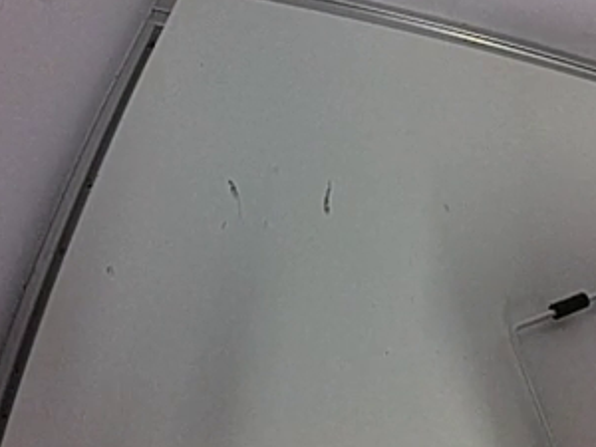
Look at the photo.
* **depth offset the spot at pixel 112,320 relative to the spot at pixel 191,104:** -10 centimetres
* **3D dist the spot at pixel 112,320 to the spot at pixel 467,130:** 30 centimetres
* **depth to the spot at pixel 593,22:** 56 centimetres
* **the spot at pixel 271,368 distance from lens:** 39 centimetres
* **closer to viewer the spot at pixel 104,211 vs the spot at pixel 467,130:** the spot at pixel 104,211
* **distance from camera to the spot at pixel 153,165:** 45 centimetres
